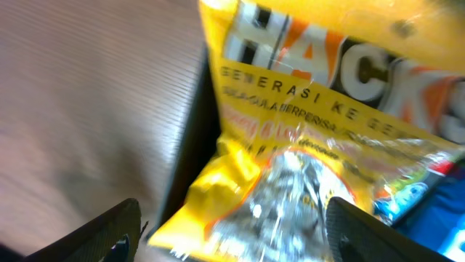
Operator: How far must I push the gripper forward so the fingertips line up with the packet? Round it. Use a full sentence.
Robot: Along where the gripper points, the separation between its tips and the packet is 0.04m.
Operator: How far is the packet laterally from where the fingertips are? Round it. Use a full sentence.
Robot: Measured sideways from the fingers, the position of the packet is 0.03m right.
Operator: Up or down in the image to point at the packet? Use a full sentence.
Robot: To line up on the packet, the camera view shows the gripper should go up.
